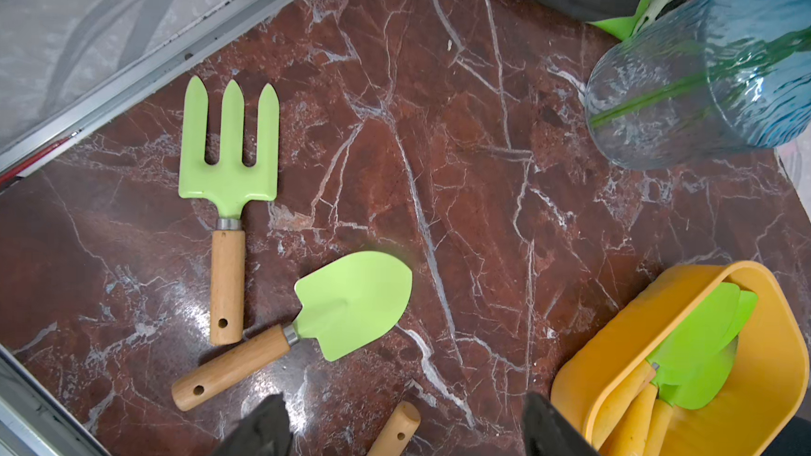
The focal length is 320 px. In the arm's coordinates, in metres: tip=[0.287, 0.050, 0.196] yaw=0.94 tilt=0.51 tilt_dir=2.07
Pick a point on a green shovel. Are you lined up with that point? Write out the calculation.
Green shovel: at (354, 294)
Where the gripper would land: (355, 291)
Offset right in the image ≈ 0.000 m
Offset up in the image ≈ -0.003 m
Image right, in the arm's axes = (cos(yaw), sin(yaw)) = (cos(0.94), sin(0.94)) = (0.590, 0.808)
Image up, in the arm's axes = (-sin(yaw), cos(yaw)) = (-0.808, 0.590)
Move = offset right × image right + offset up × image up = 0.000 × (0.590, 0.808) + (-0.003) × (-0.808, 0.590) = (0.002, -0.002) m
Goal = tip + move = (0.287, 0.050) + (0.002, -0.002) = (0.289, 0.048) m
Distance to move = √(0.002² + (-0.002)²) = 0.003 m
Lined up (within 0.02 m)? 0.003 < 0.02, so yes
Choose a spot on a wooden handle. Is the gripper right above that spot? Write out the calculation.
Wooden handle: at (266, 347)
Where the gripper would land: (355, 291)
Offset right in the image ≈ -0.069 m
Offset up in the image ≈ -0.034 m
Image right, in the arm's axes = (cos(yaw), sin(yaw)) = (cos(0.94), sin(0.94)) = (0.590, 0.808)
Image up, in the arm's axes = (-sin(yaw), cos(yaw)) = (-0.808, 0.590)
Move = offset right × image right + offset up × image up = -0.069 × (0.590, 0.808) + (-0.034) × (-0.808, 0.590) = (-0.013, -0.076) m
Goal = tip + move = (0.287, 0.050) + (-0.013, -0.076) = (0.274, -0.026) m
Distance to move = √((-0.013)² + (-0.076)²) = 0.077 m
Lined up (within 0.02 m)? 0.077 ≥ 0.02, so no
